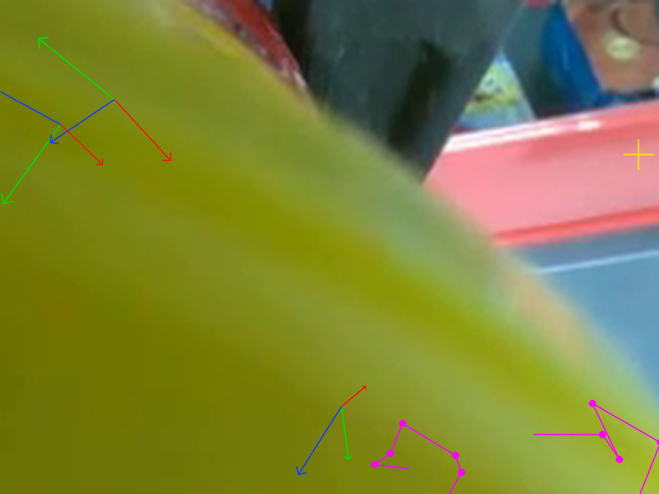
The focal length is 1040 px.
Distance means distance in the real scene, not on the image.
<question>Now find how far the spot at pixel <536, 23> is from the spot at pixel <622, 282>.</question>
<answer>0.402 m</answer>
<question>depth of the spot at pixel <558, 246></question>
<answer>0.347 m</answer>
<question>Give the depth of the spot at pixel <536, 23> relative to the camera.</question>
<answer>0.722 m</answer>
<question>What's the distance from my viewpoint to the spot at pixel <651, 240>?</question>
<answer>0.348 m</answer>
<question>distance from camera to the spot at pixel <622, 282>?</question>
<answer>0.353 m</answer>
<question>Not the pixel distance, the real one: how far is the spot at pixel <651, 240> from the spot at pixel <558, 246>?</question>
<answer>0.028 m</answer>
